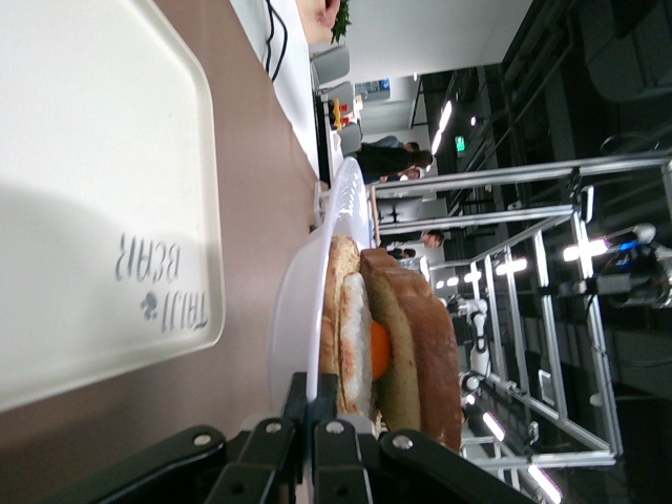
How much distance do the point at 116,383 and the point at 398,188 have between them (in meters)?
1.231

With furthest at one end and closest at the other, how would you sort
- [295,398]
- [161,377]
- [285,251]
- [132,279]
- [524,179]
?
[524,179]
[285,251]
[161,377]
[132,279]
[295,398]

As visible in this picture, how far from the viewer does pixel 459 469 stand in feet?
0.330

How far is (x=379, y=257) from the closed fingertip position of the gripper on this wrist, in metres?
0.105

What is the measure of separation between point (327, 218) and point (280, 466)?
10.2cm

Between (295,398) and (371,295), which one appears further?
(371,295)

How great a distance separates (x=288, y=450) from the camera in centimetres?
11.2

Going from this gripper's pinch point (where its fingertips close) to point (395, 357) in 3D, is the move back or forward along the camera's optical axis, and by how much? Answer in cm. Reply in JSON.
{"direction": "forward", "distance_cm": 2.2}

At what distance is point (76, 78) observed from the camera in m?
0.231

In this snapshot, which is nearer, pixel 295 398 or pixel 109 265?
pixel 295 398

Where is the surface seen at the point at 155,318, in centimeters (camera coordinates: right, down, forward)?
(-13.0, 4.4, 28.8)

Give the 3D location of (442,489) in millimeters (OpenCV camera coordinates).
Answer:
(24, 54, 94)

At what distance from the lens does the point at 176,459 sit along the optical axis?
104 mm

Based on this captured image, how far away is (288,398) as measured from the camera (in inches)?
5.53

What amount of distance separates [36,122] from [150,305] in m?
0.131

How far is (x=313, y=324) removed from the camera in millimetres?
144

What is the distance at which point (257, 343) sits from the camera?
1.712 feet

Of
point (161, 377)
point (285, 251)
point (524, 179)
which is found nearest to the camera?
point (161, 377)

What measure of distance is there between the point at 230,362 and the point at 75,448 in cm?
21.8

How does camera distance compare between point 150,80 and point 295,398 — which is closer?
point 295,398

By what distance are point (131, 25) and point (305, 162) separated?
31.39 inches

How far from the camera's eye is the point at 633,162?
1.319 meters

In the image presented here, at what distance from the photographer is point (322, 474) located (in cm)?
9.3

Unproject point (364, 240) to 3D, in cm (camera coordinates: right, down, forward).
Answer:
(1.8, -1.1, 28.8)

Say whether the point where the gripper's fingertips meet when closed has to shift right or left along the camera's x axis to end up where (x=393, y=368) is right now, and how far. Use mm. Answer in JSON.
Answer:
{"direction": "right", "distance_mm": 35}

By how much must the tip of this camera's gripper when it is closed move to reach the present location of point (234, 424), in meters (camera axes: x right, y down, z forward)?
(-0.096, 0.109, 0.248)

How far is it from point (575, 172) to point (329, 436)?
1459mm
